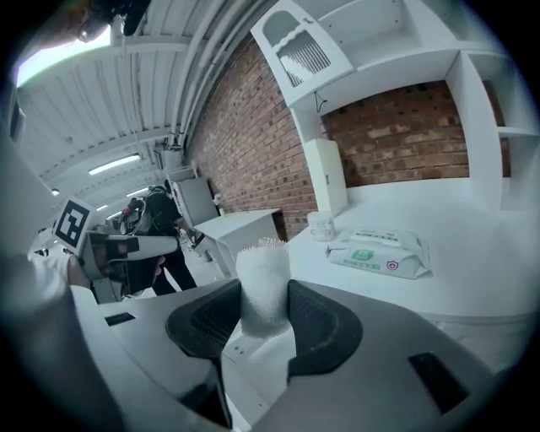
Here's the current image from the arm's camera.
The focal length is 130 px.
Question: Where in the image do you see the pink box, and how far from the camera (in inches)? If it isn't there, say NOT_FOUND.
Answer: NOT_FOUND

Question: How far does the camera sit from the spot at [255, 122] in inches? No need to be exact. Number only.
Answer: 38

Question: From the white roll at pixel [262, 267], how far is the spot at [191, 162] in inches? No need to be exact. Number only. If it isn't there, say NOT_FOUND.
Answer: 133

